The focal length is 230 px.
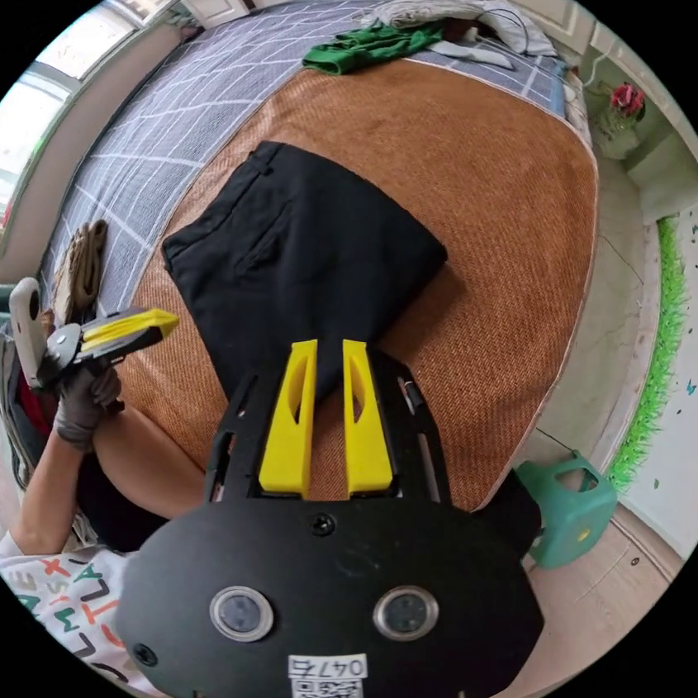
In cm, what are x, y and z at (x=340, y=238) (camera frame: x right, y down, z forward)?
(-1.0, -14.4, 28.5)

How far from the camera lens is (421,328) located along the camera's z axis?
319 mm

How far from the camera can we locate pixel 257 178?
313 millimetres

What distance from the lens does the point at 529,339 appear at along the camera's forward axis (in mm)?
294

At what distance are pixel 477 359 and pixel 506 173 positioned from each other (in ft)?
1.15

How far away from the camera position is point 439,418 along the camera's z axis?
30.9 cm

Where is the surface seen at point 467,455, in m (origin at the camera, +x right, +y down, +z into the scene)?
(0.179, 0.158, 0.302)

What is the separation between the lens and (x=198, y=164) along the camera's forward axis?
1.358ft

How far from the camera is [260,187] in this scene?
0.31 m

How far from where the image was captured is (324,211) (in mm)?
283

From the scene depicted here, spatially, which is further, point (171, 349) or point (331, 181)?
point (171, 349)

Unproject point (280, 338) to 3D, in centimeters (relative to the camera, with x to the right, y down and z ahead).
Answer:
(-9.8, -1.5, 32.2)

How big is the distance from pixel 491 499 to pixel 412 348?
0.29m

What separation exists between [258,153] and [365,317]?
13.94 inches

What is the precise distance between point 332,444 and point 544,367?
353 millimetres

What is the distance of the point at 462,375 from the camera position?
1.010ft

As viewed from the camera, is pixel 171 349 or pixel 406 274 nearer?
pixel 406 274

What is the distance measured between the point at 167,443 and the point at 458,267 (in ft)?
2.08

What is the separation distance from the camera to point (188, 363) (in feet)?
1.26

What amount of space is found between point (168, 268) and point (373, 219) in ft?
1.24
